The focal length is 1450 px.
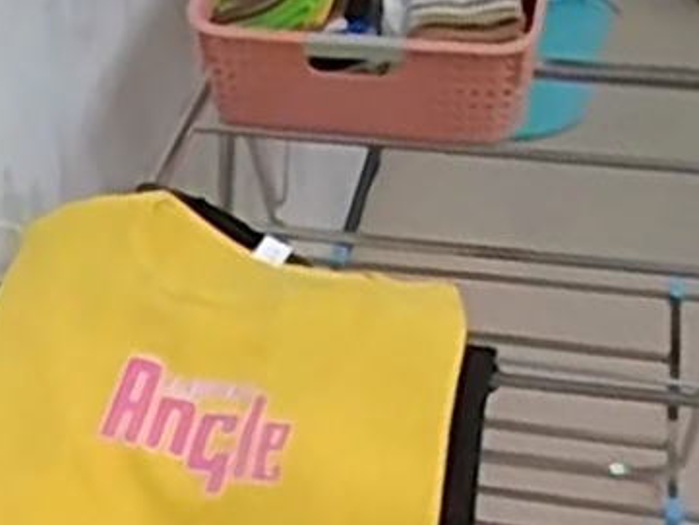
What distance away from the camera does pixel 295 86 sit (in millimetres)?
1048

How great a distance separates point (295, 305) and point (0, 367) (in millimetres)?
179

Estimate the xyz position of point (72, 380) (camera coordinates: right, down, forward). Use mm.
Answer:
(-158, 67, 834)

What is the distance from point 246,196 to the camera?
54.03 inches

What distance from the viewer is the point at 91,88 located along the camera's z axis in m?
1.113

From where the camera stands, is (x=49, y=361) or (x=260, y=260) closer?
(x=49, y=361)

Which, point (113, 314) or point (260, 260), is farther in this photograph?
point (260, 260)

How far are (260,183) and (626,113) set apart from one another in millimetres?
358

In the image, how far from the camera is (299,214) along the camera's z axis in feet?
4.538

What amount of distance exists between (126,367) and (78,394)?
0.031 metres

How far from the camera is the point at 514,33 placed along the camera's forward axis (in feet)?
3.327

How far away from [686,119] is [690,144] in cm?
2.9

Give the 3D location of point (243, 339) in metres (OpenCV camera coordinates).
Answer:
(-0.062, 0.045, 0.855)

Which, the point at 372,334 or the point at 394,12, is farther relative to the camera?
the point at 394,12

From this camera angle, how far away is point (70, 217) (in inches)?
35.96

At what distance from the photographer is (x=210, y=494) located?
2.583 ft

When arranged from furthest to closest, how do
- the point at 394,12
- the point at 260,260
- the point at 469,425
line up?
the point at 394,12 → the point at 260,260 → the point at 469,425

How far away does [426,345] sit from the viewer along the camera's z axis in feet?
2.769

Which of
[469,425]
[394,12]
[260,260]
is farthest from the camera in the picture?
[394,12]

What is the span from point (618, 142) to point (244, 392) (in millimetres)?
490

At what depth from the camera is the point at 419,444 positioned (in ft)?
2.603

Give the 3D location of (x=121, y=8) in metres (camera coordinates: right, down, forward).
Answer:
(-0.185, -0.205, 1.162)

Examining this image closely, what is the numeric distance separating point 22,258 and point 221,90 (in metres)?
0.266
